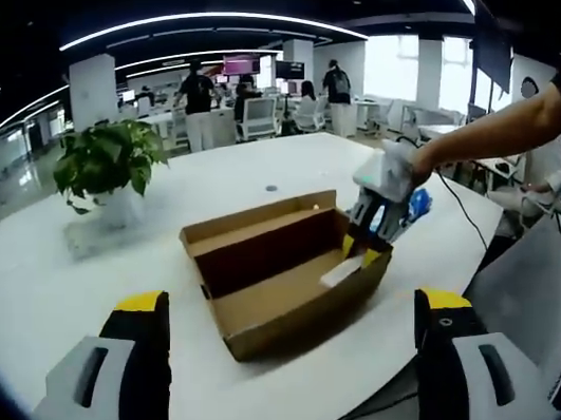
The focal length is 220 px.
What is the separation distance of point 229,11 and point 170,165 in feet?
12.981

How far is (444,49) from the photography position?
291.7 cm

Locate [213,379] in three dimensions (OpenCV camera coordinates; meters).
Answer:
(-0.097, 0.239, 0.238)

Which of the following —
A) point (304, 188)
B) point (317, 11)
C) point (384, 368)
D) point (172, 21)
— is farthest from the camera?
point (317, 11)

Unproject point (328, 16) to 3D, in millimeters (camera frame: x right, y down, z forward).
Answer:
(1083, -4685, 3830)

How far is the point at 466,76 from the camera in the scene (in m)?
2.800

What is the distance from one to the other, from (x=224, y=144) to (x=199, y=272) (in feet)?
10.001

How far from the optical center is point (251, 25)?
411.0cm

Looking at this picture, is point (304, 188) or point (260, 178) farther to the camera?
point (260, 178)

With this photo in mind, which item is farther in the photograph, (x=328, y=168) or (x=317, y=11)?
(x=317, y=11)

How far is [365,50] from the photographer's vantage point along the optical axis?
4.649 m

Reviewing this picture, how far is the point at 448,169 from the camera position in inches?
82.98

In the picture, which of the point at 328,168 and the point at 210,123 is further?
the point at 210,123

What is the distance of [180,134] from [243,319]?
3070 millimetres

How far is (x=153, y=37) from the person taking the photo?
3344 millimetres

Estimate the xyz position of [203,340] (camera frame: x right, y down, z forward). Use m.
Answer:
(-0.122, 0.205, 0.293)

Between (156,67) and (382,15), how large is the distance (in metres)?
5.973

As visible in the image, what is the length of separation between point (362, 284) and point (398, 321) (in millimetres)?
97

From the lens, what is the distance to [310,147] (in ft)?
3.640

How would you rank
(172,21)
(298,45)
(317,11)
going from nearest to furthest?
(172,21) < (317,11) < (298,45)

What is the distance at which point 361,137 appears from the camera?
4.339m

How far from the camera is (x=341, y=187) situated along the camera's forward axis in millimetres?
721

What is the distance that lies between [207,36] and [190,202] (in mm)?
6089
